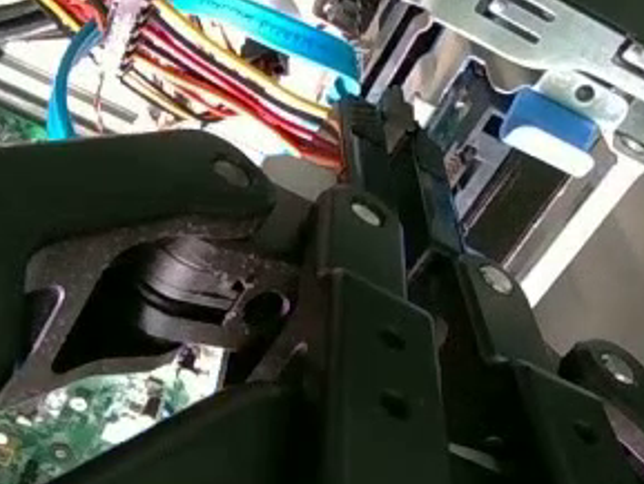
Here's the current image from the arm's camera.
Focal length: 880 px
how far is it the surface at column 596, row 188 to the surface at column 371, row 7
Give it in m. around 0.115 meters
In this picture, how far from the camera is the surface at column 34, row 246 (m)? around 0.084 meters
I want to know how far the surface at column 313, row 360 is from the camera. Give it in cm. around 9.2 centimeters
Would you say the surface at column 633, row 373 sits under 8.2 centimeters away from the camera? no
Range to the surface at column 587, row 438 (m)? around 0.096 meters
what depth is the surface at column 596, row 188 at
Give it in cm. around 16.9 centimeters
